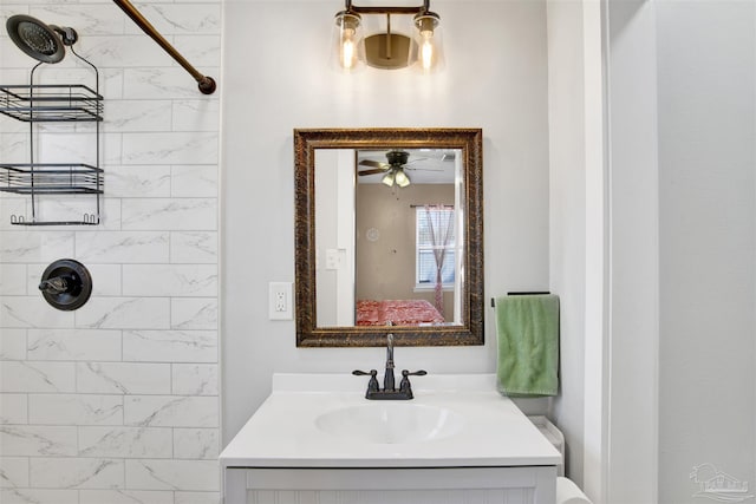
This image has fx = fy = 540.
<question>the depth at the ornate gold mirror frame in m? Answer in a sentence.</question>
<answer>I'd estimate 1.68 metres.</answer>
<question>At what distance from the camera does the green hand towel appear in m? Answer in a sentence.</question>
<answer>The green hand towel sits about 1.62 metres away.</answer>
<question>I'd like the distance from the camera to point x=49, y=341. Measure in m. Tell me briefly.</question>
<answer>Looks like 1.66 metres.</answer>
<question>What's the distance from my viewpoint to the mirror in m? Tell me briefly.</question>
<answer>Depth: 1.67 metres.</answer>
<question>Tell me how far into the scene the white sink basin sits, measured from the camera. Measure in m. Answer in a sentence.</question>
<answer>It's roughly 1.56 metres from the lens.</answer>
